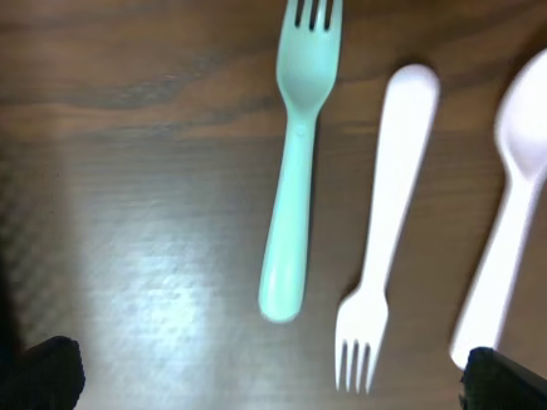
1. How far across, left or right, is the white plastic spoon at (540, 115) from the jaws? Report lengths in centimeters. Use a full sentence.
The lateral offset of the white plastic spoon at (540, 115) from the gripper fingertips is 11.4 centimeters to the right.
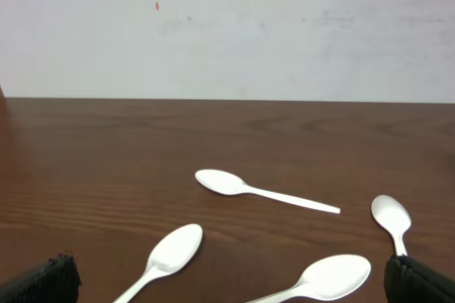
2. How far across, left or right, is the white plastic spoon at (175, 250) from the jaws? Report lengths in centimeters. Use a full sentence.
The lateral offset of the white plastic spoon at (175, 250) from the gripper fingertips is 4.8 centimeters to the left.
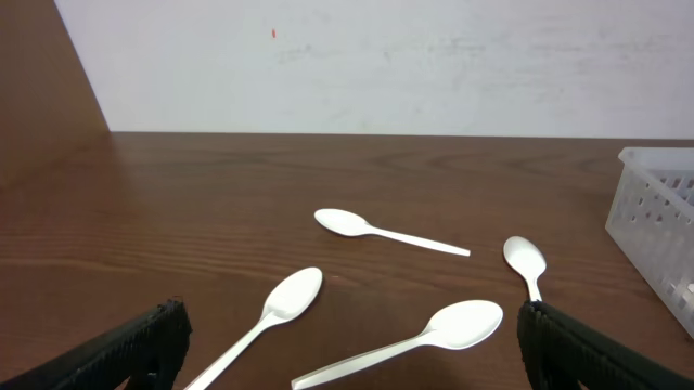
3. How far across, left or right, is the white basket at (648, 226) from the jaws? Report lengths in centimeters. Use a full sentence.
The lateral offset of the white basket at (648, 226) from the gripper fingertips is 26.1 centimeters to the right.
